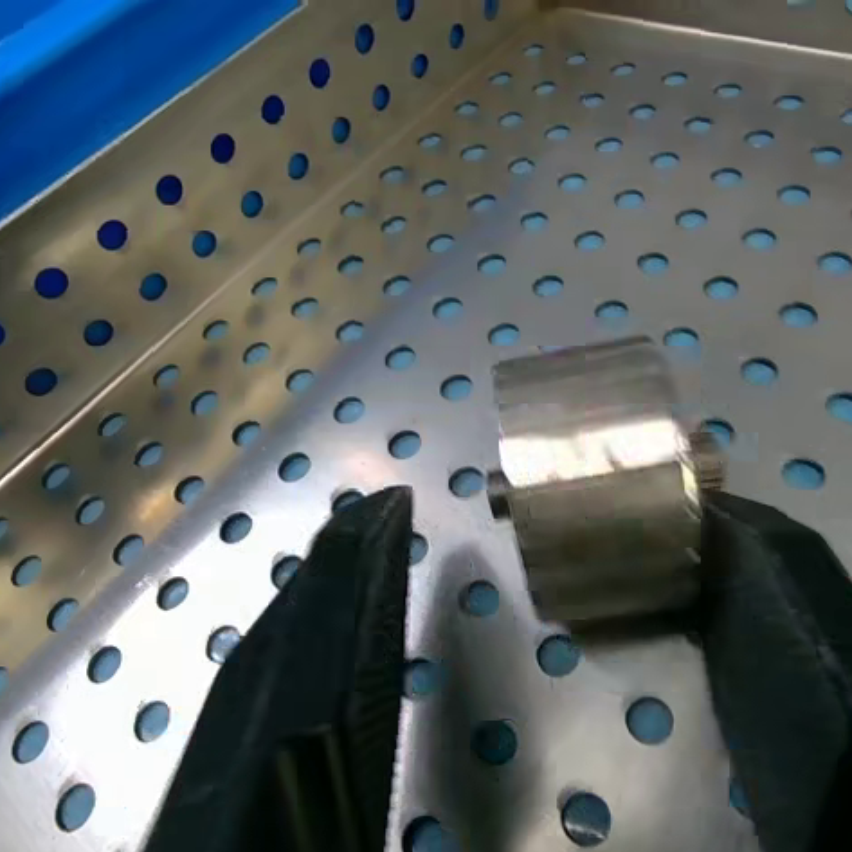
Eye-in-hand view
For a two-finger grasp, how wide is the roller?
0.028 m.

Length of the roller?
0.041 m.

